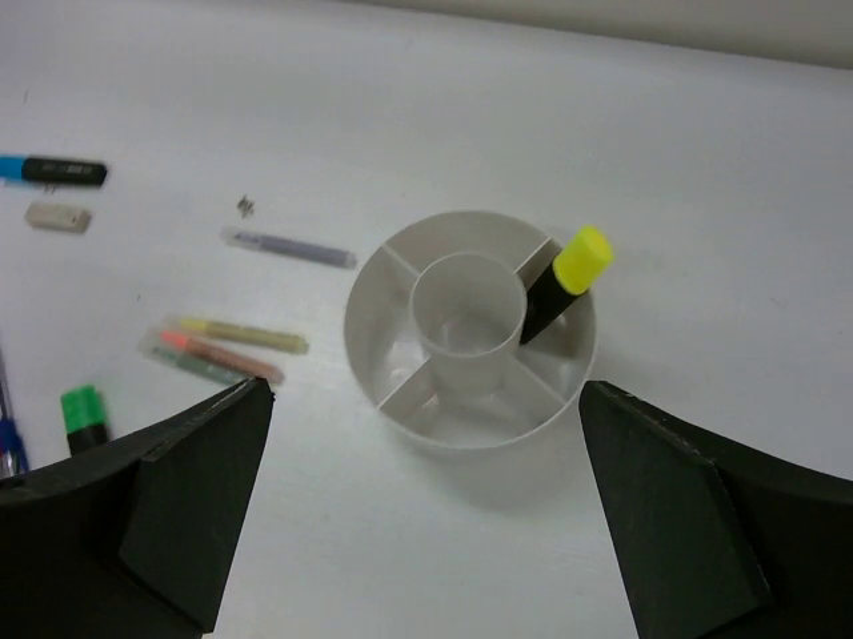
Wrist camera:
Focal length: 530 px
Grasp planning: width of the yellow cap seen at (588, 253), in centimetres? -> I'd put it at 2.3 centimetres.
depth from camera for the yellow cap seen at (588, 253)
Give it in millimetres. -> The depth is 274 millimetres.
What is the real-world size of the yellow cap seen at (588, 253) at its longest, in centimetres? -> 3.6 centimetres.
